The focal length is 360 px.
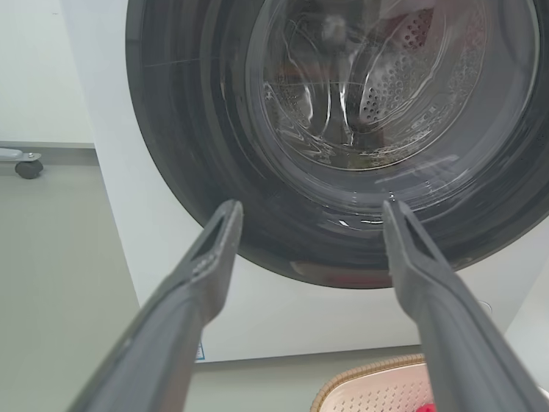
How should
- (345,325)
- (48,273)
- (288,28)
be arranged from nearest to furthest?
(288,28), (345,325), (48,273)

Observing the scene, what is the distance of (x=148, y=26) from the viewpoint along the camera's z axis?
0.292 m

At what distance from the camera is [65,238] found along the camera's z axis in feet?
2.742

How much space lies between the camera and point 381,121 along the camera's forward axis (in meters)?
0.418

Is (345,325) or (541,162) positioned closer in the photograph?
(541,162)

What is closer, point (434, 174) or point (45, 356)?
point (434, 174)

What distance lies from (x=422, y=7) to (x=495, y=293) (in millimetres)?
452

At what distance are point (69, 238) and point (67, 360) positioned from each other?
0.317 metres

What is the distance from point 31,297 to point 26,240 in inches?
6.95

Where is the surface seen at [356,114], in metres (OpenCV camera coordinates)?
(0.096, -0.108, 0.413)

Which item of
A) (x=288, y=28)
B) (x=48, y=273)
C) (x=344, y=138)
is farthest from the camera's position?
(x=48, y=273)

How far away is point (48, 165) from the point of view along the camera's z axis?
3.509 ft

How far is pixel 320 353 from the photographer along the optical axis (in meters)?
0.639

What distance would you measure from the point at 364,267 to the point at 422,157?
0.156m

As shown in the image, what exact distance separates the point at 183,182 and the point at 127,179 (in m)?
0.068

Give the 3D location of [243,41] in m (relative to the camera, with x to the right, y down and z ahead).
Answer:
(-0.026, -0.143, 0.312)

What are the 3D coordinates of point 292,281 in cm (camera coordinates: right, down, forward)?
(2.6, 10.3, 49.3)

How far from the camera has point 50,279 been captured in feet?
2.416

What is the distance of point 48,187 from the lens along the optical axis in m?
0.982

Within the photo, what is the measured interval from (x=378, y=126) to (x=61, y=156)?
96.3 centimetres

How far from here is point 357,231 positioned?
0.427 metres

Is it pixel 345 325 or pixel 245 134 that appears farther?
pixel 345 325

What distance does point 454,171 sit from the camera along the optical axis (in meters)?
0.426
